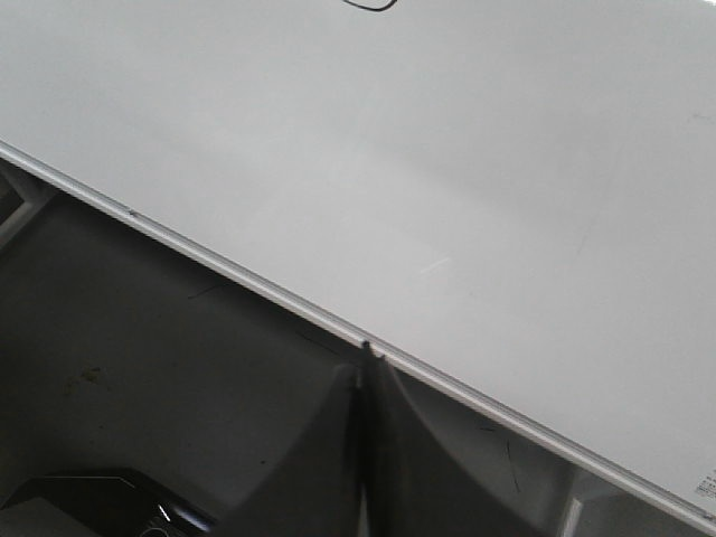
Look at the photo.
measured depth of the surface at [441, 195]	383mm.
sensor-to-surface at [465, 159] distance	366mm.
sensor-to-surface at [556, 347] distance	396mm.
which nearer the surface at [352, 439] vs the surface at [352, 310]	The surface at [352, 439].
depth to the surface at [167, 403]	1107mm.
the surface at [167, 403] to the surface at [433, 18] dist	981mm.
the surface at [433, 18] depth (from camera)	339mm.
